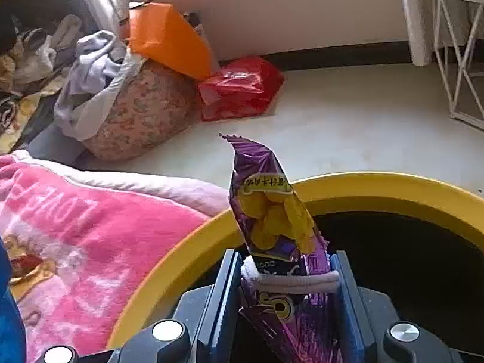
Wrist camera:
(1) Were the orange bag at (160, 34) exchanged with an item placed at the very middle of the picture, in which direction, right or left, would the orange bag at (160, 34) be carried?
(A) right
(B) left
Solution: A
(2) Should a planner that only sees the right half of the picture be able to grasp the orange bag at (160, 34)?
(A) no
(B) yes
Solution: A
